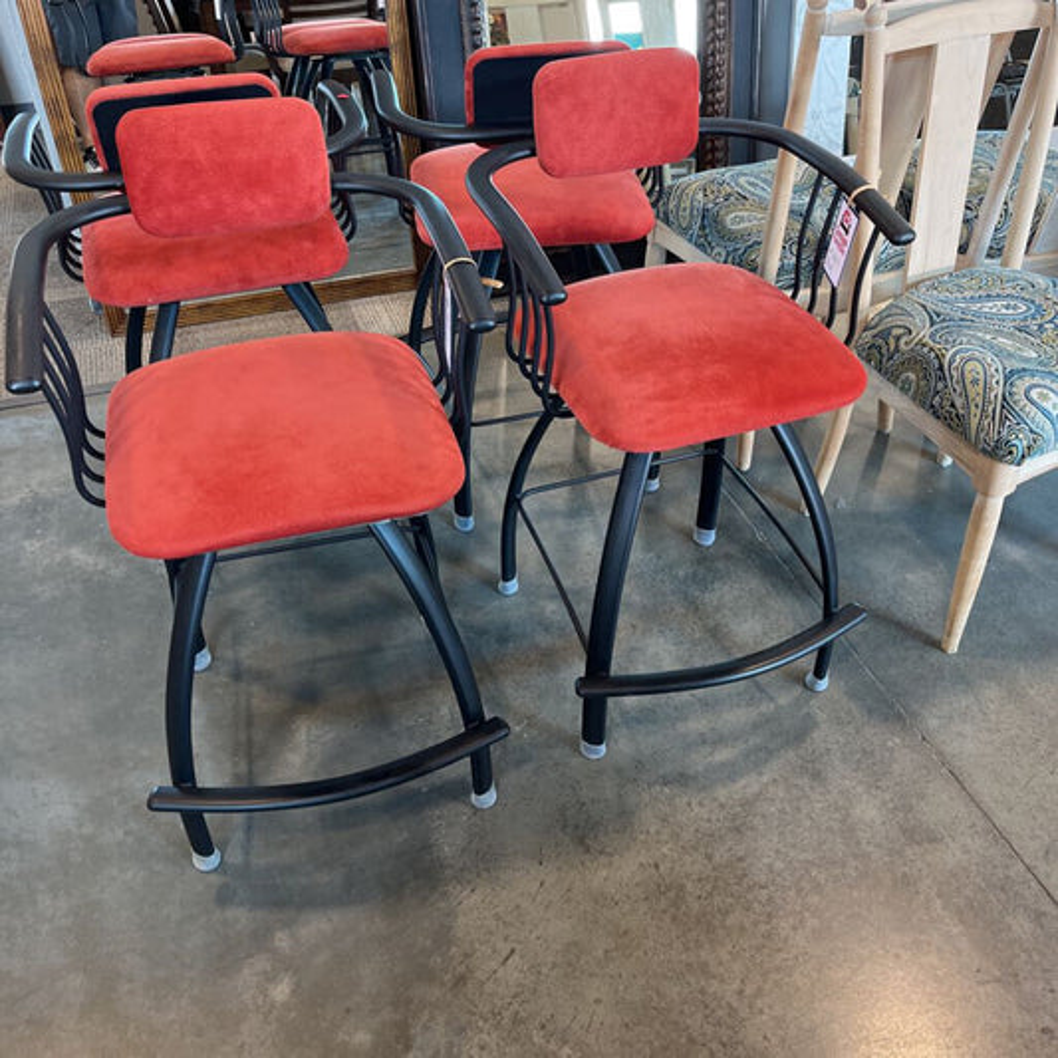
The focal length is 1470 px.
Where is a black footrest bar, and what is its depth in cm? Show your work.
Pixel: (330, 785)
Opposite edges: (151, 808), (509, 733)
Size in pixels = √((509 − 151)² + (808 − 733)²) = 366 px
Actual size ≈ 49.1 cm
Depth = focal length × actual size ÷ size in pixels = 1470 × 49.1 ÷ 366 = 197.2 cm
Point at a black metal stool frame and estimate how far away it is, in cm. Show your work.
Pixel: (640, 465)
Opposite edges: (598, 757), (705, 120)
Size in pixels = √((705 − 598)² + (757 − 120)²) = 646 px
Actual size ≈ 89.7 cm
Depth = focal length × actual size ÷ size in pixels = 1470 × 89.7 ÷ 646 = 204.1 cm
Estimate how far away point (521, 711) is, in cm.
226.5
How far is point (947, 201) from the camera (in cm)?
242.1
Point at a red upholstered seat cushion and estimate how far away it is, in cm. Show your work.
Pixel: (274, 443)
Opposite edges: (108, 467), (445, 419)
Size in pixels = √((445 − 108)² + (467 − 419)²) = 340 px
Actual size ≈ 41.5 cm
Depth = focal length × actual size ÷ size in pixels = 1470 × 41.5 ÷ 340 = 179.4 cm
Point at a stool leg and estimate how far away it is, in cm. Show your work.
Pixel: (181, 697)
Opposite edges: (185, 562), (197, 868)
Size in pixels = √((197 − 185)² + (868 − 562)²) = 306 px
Actual size ≈ 39.5 cm
Depth = focal length × actual size ÷ size in pixels = 1470 × 39.5 ÷ 306 = 189.8 cm
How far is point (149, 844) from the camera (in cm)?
208.1
